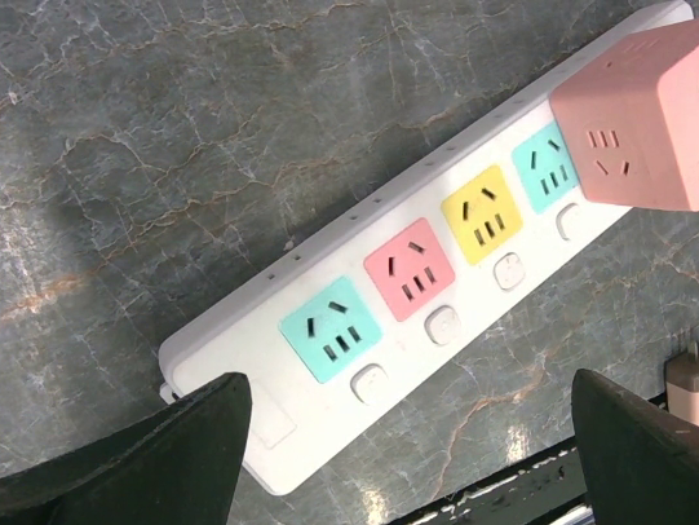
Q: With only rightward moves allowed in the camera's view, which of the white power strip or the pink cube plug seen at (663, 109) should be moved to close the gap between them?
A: The white power strip
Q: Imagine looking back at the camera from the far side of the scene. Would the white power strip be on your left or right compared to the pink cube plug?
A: Right
